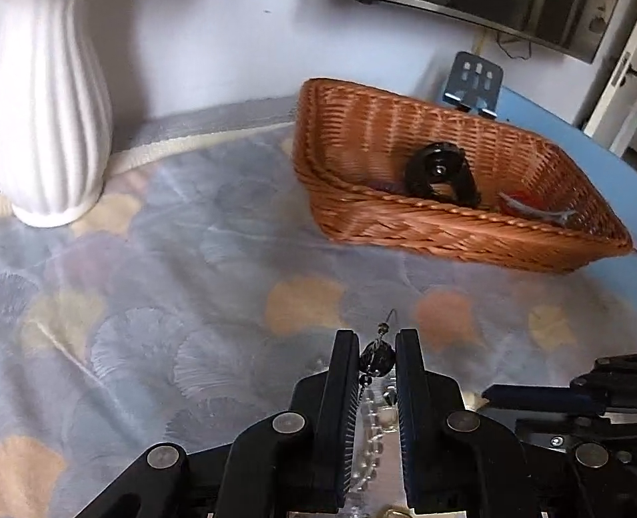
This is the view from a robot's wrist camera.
Depth-wise, point 481,137 or point 79,411: which comes first?

point 79,411

From the camera's point of view, which is nearer: point 306,83 or point 263,328?

point 263,328

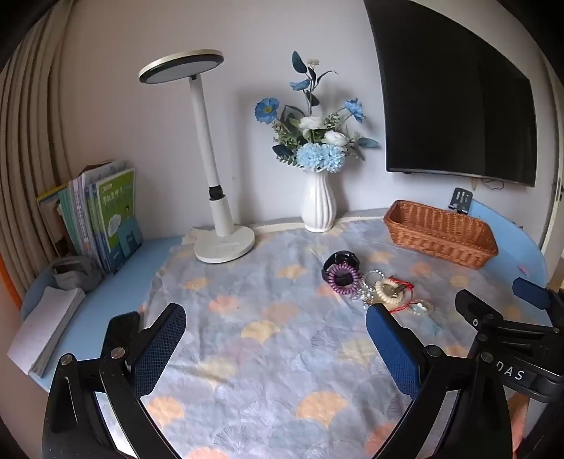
Depth-wise, point 127,115 or point 190,65: which comes first?

point 190,65

From the camera's point of view, which is nearer: point 189,399 or point 403,333?

point 403,333

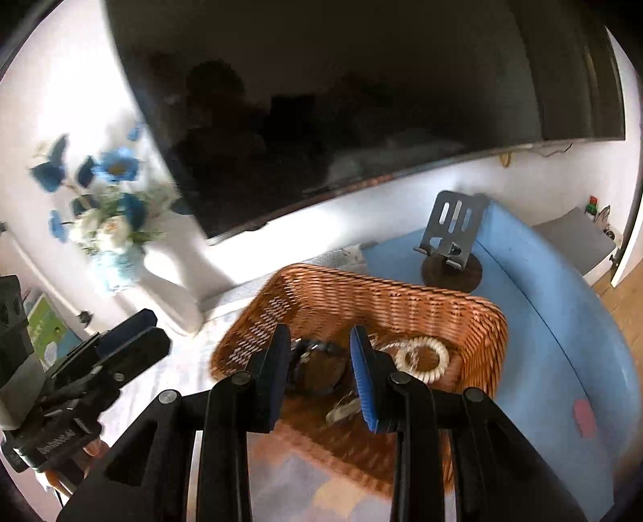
Depth-wise, point 505,240 or point 322,94: which comes first?

point 322,94

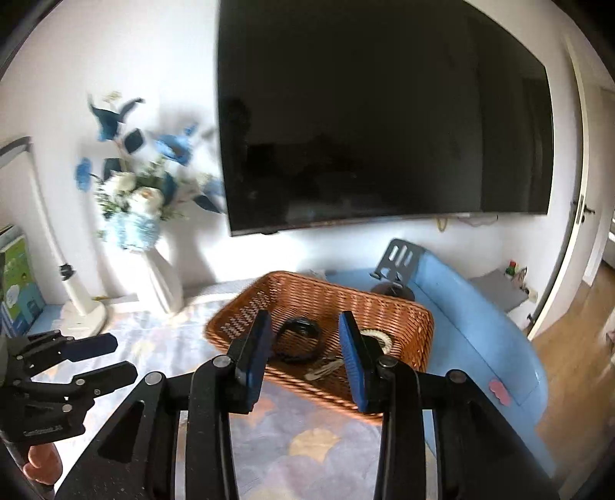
Depth-wise, point 496,242 or point 421,168: which comes first?

point 421,168

